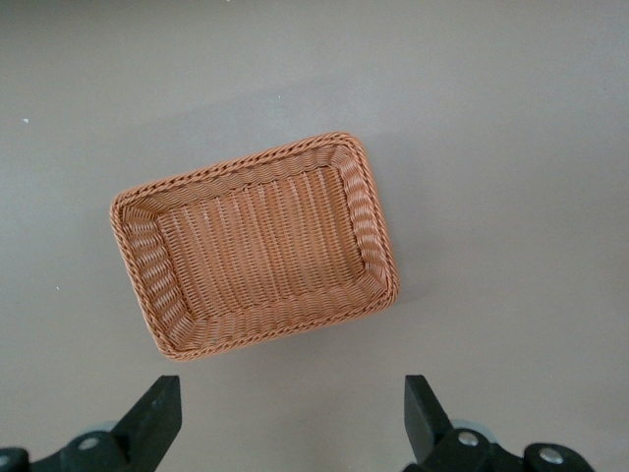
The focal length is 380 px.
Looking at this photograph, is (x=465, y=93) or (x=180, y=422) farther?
(x=465, y=93)

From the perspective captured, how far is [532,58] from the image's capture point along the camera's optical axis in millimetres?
522

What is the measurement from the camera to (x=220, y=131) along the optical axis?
53.3 centimetres

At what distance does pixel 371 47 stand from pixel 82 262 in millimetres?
516

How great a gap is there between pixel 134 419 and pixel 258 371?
19.44 inches

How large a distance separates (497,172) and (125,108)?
53.4cm

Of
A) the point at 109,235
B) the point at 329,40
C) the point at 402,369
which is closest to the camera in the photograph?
the point at 329,40

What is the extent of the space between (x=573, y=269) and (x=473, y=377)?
222 millimetres

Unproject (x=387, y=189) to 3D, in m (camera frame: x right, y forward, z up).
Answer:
(0.101, 0.548, 0.073)

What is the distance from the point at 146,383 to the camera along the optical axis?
1.925 ft

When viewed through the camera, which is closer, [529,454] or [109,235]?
[529,454]

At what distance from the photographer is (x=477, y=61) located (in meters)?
0.52

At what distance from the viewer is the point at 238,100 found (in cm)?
52.7

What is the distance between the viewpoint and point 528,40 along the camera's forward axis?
51.8 cm

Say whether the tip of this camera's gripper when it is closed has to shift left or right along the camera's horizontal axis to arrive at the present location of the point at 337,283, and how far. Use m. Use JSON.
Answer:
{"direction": "right", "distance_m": 0.040}

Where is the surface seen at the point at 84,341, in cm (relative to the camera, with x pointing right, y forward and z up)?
(-35.7, 57.6, -15.5)

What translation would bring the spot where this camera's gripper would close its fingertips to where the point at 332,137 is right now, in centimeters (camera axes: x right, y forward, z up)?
(2.9, 31.2, 19.1)

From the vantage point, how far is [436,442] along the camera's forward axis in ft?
0.37

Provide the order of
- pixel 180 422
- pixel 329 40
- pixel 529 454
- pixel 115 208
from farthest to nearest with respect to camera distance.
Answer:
1. pixel 329 40
2. pixel 115 208
3. pixel 180 422
4. pixel 529 454

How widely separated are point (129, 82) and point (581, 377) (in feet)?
2.64

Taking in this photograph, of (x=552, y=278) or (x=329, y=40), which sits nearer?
(x=329, y=40)

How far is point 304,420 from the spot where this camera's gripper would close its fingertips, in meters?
0.49

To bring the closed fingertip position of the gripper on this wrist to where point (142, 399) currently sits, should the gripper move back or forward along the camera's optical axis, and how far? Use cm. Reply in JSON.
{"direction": "back", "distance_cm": 3.6}

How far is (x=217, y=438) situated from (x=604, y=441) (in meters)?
0.62

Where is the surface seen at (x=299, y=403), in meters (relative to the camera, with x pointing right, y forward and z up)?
(-0.029, 0.595, -0.256)

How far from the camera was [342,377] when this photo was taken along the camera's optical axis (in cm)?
58.9

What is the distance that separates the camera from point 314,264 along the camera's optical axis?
0.56 m
